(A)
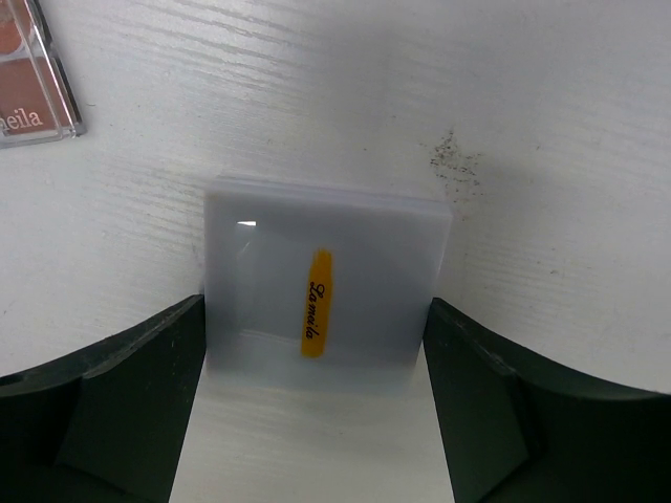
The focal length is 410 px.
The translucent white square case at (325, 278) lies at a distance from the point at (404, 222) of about 30 millimetres.
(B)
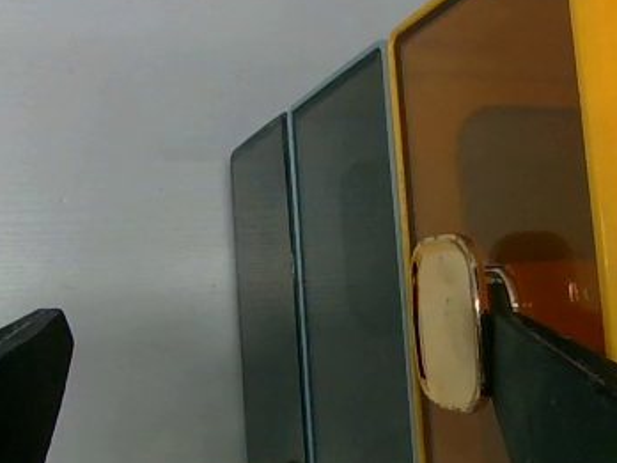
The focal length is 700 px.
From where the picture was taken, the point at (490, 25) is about 159 millimetres away.
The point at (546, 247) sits 144 millimetres from the camera.
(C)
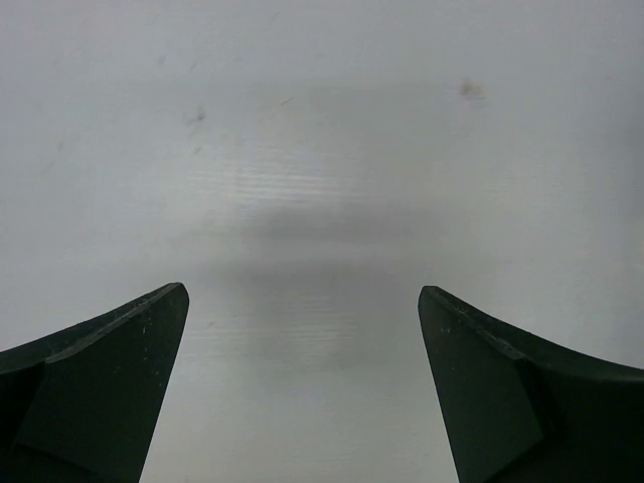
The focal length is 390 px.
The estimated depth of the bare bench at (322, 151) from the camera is 275 millimetres.
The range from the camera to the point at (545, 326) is 304 millimetres.
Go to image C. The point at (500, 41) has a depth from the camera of 281 millimetres.
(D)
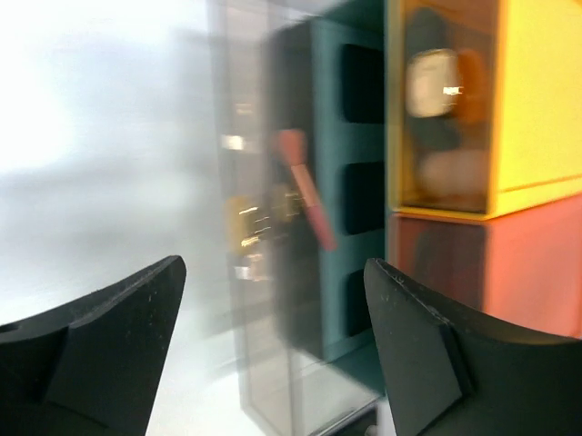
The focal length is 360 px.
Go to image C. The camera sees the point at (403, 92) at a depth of 277 millimetres.
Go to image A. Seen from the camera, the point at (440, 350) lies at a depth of 124 millimetres.
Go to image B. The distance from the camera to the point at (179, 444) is 325 millimetres.
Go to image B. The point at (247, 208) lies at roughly 325 millimetres from the camera.
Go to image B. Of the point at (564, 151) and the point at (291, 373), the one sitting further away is the point at (291, 373).
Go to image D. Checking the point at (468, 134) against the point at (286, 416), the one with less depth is the point at (468, 134).
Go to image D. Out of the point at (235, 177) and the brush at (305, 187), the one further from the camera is the point at (235, 177).
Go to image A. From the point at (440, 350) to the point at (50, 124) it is 132 millimetres.
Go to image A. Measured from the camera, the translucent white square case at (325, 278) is 132 millimetres away.
